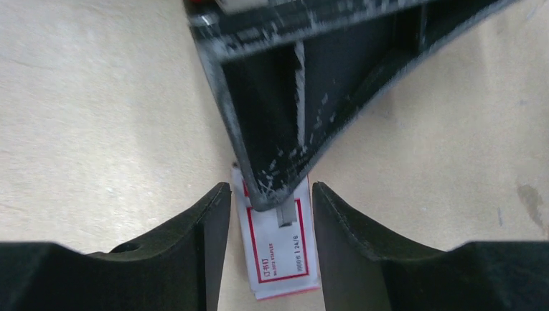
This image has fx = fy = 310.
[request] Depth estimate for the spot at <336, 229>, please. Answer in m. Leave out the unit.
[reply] 0.094
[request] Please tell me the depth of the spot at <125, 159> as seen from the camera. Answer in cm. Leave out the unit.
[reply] 16.2
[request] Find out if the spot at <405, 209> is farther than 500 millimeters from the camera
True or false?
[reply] false
